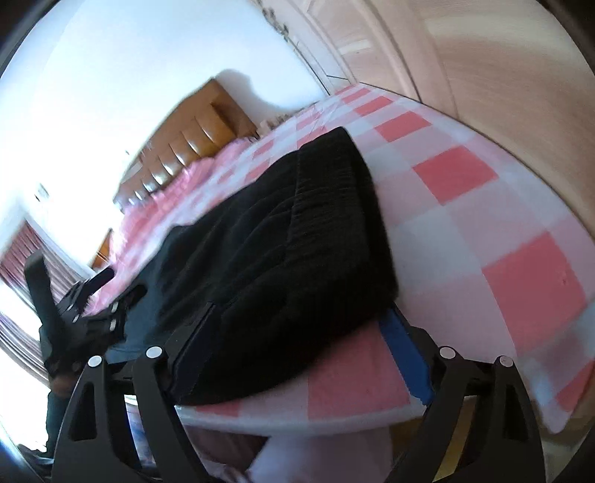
> How far is the spot at pixel (441,200) from where the picture was taken?
(A) 5.2 in (B) 8.1 in (C) 3.4 in (D) 12.5 in
(A) 5.2 in
> Find the distance between the spot at pixel (340,193) and the spot at pixel (189,132).
(A) 39.2 in (B) 73.6 in
(B) 73.6 in
> How far would I have to move to get from the spot at pixel (417,175) to the spot at pixel (219,402) in a straight line?
(A) 16.9 in (B) 9.0 in
(B) 9.0 in
> How far is the spot at pixel (158,138) from where the picture was taken?
(A) 33.8 in (B) 61.8 in
(B) 61.8 in
> Which is nearest the camera out of the spot at pixel (340,193) and the spot at pixel (189,132)?
(A) the spot at pixel (189,132) (B) the spot at pixel (340,193)
(B) the spot at pixel (340,193)
